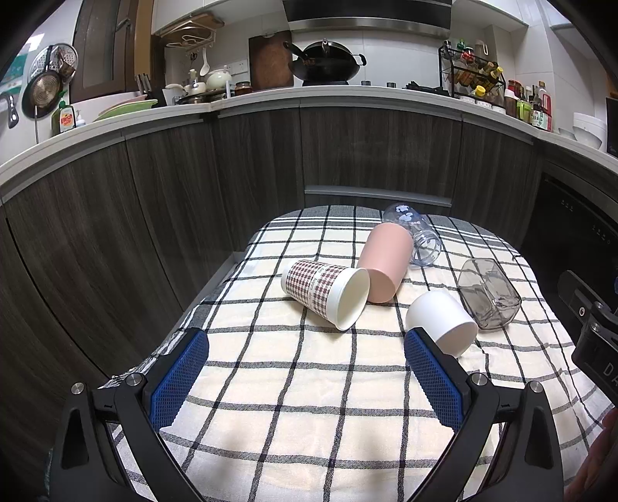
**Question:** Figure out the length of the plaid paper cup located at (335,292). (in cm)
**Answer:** roughly 10.6cm

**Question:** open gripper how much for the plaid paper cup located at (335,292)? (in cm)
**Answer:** roughly 5.9cm

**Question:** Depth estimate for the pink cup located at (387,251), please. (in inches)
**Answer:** roughly 11.6in

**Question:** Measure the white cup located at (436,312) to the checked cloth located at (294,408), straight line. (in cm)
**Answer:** roughly 16.5cm

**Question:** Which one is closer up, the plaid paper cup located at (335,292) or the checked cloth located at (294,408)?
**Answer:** the checked cloth

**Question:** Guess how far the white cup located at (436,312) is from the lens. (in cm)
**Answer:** roughly 20.7cm

